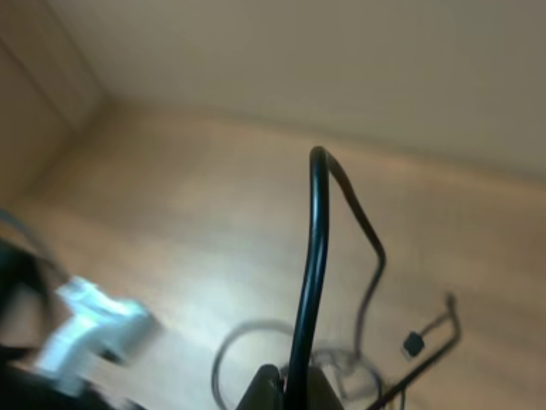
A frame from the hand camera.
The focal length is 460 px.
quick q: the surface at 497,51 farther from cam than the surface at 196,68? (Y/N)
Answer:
N
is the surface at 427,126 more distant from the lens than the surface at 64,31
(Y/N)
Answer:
N
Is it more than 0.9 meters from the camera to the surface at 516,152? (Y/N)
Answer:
N
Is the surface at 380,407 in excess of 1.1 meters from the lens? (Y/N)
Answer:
N
